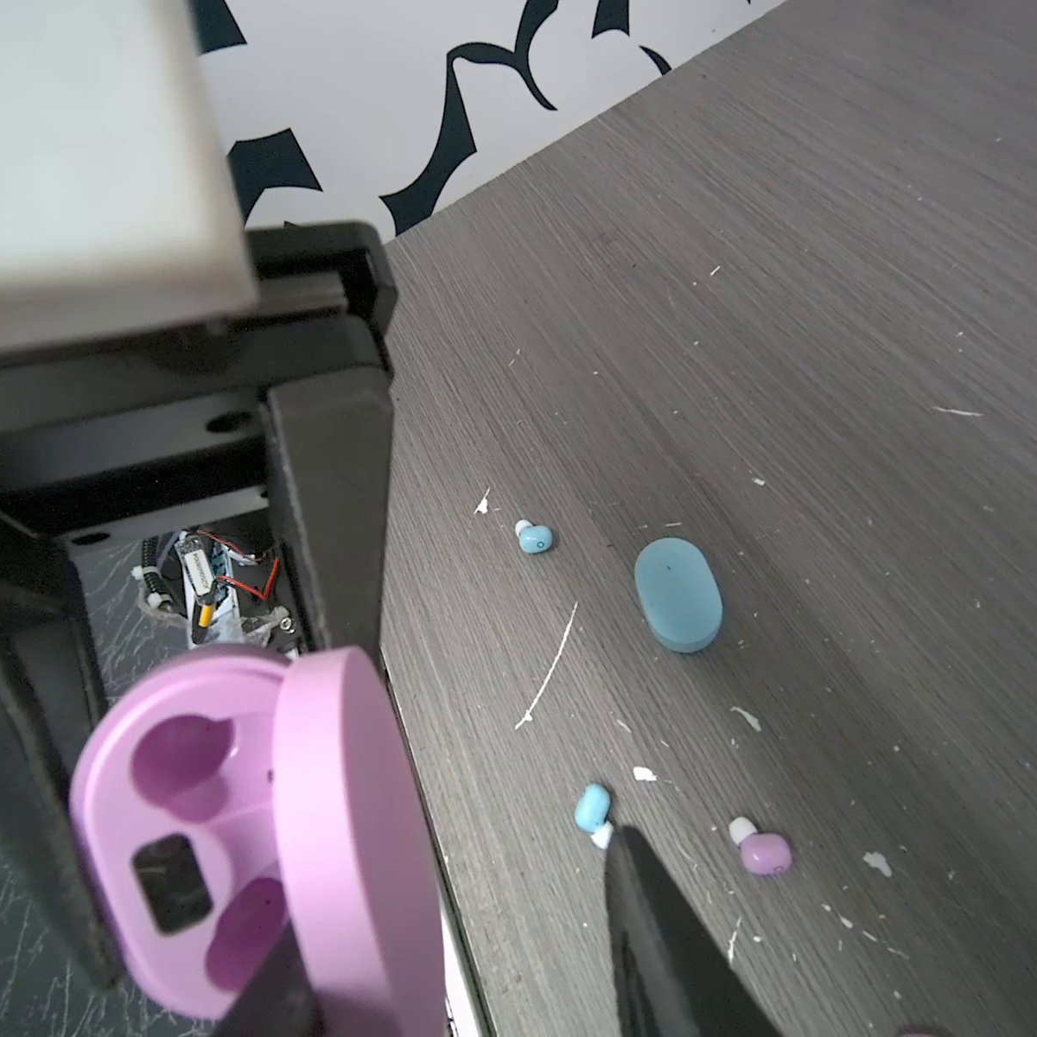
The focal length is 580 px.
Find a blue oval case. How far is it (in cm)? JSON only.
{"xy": [677, 588], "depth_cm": 31.4}
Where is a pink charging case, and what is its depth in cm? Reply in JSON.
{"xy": [228, 722], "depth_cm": 9.5}
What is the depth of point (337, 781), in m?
0.070
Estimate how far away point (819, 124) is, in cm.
47.9
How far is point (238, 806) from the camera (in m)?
0.091
